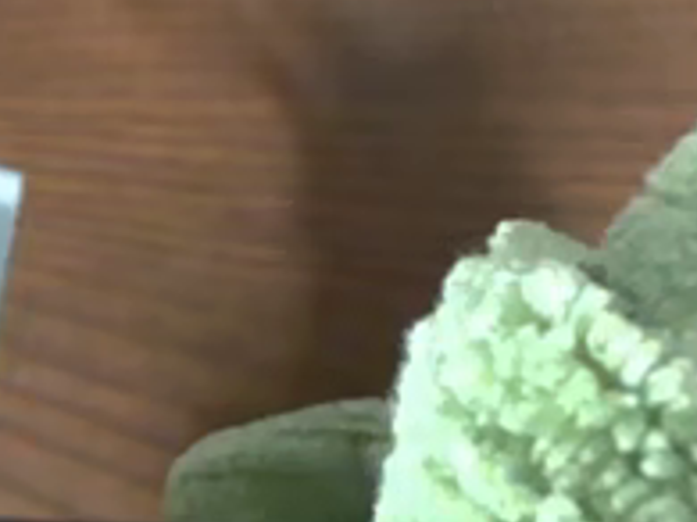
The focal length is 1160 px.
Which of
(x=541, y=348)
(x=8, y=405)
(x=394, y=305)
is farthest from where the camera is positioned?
(x=8, y=405)

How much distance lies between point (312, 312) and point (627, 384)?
18.7 cm

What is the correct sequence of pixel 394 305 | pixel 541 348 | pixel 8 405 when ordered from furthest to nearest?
pixel 8 405 > pixel 394 305 > pixel 541 348

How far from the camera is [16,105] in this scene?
1.123 ft

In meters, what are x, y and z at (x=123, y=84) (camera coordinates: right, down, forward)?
(-0.059, -0.047, 0.319)

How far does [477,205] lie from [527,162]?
0.047 feet

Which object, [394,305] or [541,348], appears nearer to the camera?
[541,348]

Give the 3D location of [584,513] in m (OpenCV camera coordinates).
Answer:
(0.016, 0.016, 0.075)

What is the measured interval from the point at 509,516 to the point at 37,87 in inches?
11.27

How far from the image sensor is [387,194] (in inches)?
10.25

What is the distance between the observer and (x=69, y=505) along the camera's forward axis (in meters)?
0.29

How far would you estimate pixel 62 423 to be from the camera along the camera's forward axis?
0.991ft

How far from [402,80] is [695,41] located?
0.07 metres

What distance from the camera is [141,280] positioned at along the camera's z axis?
0.30 metres

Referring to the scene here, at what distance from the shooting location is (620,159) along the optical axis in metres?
0.23

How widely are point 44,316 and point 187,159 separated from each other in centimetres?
5.8

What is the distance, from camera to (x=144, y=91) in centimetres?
31.3

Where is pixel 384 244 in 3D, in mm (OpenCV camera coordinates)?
(9, -4, 258)

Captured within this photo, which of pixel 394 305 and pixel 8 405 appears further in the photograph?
pixel 8 405

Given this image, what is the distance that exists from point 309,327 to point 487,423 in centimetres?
18.2

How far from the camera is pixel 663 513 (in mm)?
72

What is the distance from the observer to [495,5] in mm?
255
